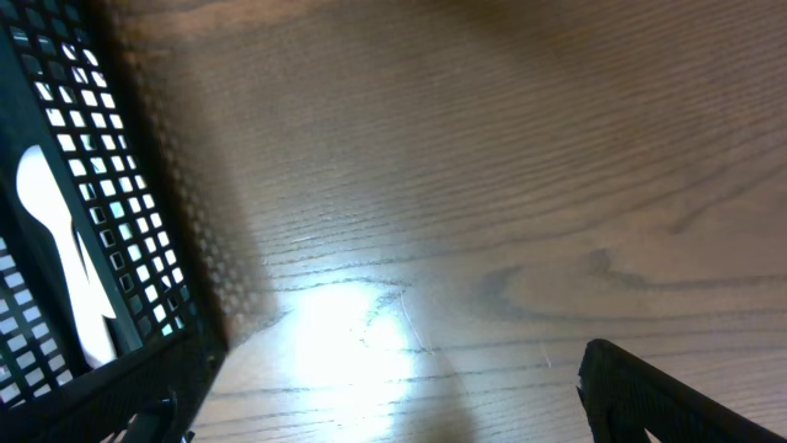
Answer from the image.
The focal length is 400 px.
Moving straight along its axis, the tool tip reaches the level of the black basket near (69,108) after thirteen centimetres.
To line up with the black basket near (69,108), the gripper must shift left.
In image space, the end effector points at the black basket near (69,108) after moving up.
